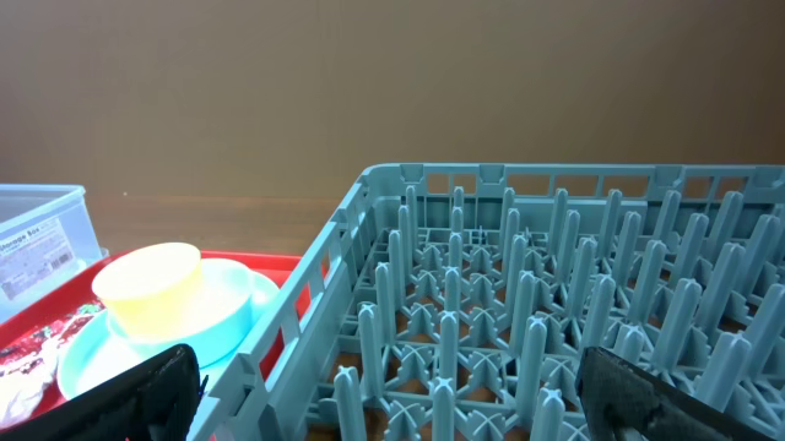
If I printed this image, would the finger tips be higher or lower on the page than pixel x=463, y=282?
lower

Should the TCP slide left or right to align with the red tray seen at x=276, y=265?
left

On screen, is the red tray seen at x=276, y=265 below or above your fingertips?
above

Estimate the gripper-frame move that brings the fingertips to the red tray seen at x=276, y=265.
left by 134 millimeters, down by 173 millimeters, forward by 331 millimeters

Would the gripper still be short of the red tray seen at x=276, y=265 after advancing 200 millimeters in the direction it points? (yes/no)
yes

